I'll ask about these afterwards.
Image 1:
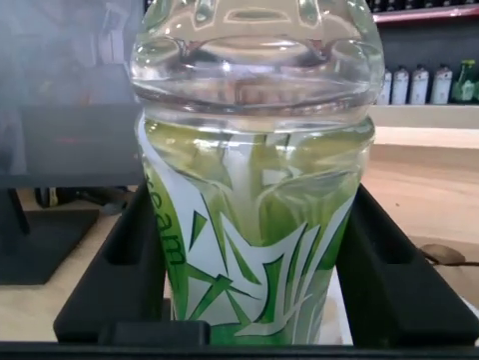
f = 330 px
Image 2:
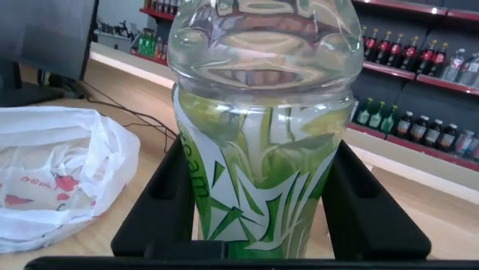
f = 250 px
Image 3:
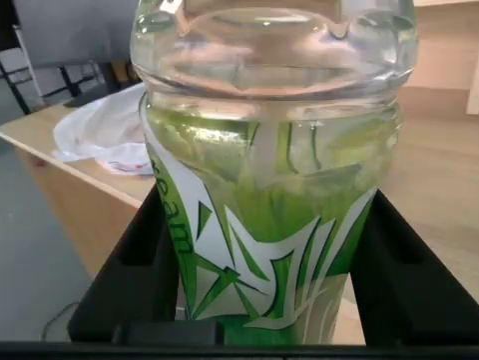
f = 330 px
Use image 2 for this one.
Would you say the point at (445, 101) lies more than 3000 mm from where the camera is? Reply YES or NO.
NO.
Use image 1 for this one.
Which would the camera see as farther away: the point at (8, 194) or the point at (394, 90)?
The point at (394, 90).
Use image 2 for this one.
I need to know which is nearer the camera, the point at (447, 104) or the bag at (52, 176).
The bag at (52, 176).
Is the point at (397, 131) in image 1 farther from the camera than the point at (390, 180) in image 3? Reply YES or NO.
NO.
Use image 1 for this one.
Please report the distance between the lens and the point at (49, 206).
550 mm.
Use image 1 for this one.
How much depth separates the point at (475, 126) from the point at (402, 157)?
95 mm.
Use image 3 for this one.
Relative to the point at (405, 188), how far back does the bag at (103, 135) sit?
258 mm.
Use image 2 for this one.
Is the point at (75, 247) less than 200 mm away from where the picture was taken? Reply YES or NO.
NO.
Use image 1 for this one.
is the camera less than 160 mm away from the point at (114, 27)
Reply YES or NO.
NO.
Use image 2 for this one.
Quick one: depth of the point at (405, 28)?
1563 mm.
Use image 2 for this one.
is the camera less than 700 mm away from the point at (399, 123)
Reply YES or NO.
NO.
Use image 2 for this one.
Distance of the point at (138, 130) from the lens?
653 mm.
